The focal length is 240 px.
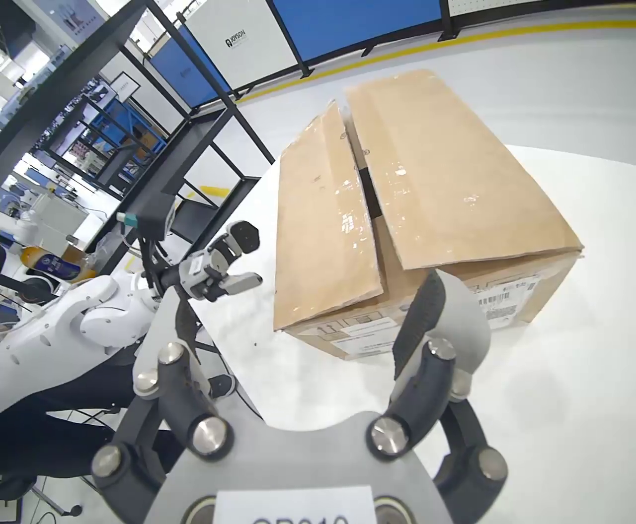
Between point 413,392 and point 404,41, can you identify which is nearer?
point 413,392

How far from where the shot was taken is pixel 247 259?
57.1 cm

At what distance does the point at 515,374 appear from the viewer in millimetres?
249

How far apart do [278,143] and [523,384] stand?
2.231 m

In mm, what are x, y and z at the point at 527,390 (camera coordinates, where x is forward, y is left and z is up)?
(239, -229, -128)

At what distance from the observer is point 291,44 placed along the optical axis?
7.558 feet

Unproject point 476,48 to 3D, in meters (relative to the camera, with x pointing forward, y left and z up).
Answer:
(1.413, -1.113, 1.473)

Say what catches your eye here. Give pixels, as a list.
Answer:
- box [423, 174]

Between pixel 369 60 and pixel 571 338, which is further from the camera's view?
pixel 369 60

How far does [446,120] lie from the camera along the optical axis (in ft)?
0.754

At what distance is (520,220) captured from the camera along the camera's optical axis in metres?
0.160

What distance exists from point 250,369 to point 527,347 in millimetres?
395

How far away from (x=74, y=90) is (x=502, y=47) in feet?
7.209

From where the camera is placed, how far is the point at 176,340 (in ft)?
0.284

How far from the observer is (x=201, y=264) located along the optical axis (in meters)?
0.324

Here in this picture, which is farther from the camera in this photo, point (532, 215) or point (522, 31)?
point (522, 31)

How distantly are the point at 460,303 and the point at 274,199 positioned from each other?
1.986 ft

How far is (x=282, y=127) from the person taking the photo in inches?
86.27
